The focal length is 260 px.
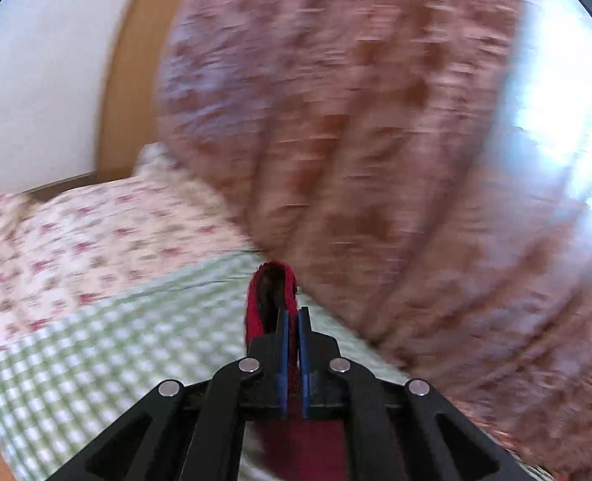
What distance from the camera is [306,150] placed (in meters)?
0.382

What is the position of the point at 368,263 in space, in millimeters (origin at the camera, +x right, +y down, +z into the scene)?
(112, 36, 387)

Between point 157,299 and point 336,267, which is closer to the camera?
point 157,299

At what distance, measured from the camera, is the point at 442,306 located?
0.329m

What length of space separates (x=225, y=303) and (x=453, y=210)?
38.3cm

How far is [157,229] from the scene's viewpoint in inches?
19.30

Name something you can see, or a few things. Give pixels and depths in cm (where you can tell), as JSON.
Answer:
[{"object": "red sleeve cuff", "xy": [267, 299]}, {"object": "checked sheet", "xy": [124, 369], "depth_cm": 25.0}]

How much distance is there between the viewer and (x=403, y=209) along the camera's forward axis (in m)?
0.330

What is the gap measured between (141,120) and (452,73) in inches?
51.36

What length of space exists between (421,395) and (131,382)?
1.115 ft

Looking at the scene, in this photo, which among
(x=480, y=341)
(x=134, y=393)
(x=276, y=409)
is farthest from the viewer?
(x=480, y=341)

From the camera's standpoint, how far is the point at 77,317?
0.259 m

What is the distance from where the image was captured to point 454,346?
0.350 m

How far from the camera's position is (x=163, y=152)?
574mm

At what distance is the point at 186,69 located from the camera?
0.416 metres

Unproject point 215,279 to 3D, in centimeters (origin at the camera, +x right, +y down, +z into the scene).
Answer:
(-14.4, 6.9, 44.3)

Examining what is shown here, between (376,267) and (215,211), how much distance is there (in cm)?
39.9

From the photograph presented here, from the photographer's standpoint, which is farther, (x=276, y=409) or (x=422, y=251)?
(x=422, y=251)
